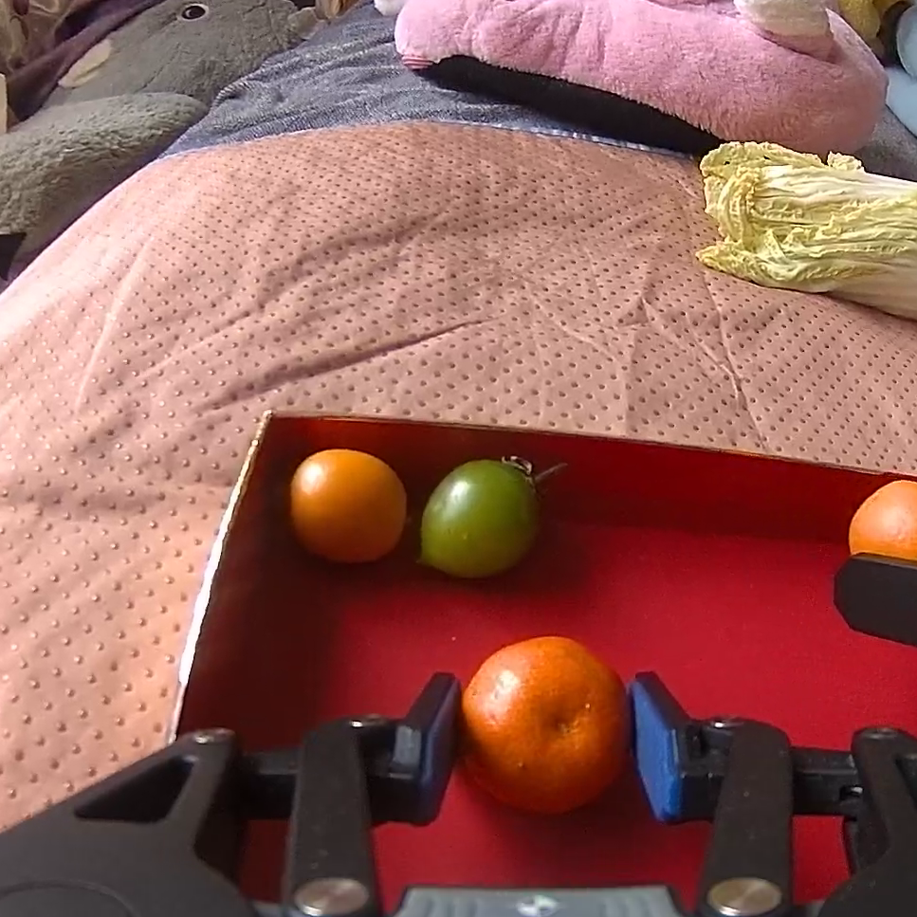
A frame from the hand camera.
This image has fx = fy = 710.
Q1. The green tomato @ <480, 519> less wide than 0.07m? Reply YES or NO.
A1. YES

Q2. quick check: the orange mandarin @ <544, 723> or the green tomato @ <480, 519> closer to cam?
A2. the orange mandarin

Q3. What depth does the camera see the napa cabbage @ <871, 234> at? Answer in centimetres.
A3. 31.0cm

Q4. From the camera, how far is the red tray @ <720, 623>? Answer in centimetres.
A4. 20.1cm

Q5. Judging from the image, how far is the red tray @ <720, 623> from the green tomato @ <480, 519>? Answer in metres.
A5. 0.077m

